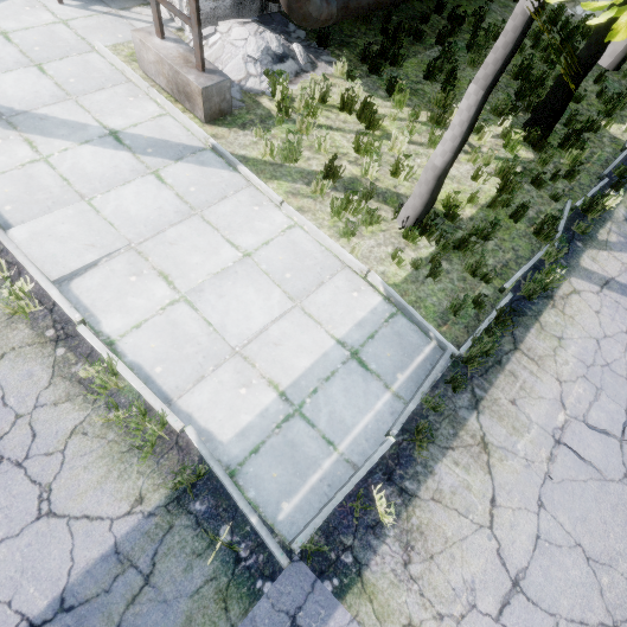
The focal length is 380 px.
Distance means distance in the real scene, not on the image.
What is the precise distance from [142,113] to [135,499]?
5.79 meters

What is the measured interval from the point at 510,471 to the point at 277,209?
472 centimetres

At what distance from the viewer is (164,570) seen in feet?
11.2

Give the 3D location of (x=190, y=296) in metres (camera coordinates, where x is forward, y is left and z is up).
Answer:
(4.80, 1.50, 0.20)

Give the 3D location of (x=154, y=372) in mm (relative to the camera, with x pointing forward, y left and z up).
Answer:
(4308, 1734, -660)

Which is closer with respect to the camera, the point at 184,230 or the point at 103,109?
the point at 184,230

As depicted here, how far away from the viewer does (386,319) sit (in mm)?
5108

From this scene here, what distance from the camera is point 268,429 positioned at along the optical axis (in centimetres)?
416

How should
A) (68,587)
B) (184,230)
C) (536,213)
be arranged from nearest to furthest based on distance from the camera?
(68,587) < (184,230) < (536,213)

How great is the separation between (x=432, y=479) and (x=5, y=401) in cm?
449

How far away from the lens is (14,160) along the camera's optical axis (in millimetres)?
5517

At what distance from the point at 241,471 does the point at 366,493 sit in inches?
52.8

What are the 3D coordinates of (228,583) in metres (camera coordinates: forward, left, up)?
(3.43, 0.76, -2.44)

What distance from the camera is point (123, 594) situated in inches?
130

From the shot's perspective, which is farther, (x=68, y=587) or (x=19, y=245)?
(x=19, y=245)

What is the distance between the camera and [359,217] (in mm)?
5999

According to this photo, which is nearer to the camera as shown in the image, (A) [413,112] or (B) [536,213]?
(B) [536,213]

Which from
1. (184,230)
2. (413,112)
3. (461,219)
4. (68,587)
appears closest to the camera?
(68,587)

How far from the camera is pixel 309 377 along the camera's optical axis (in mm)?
4533

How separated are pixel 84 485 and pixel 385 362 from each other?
11.2 feet

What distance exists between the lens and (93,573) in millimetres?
3362

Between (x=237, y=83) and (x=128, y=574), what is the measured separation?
7.51 metres

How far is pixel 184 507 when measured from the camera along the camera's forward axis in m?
3.69
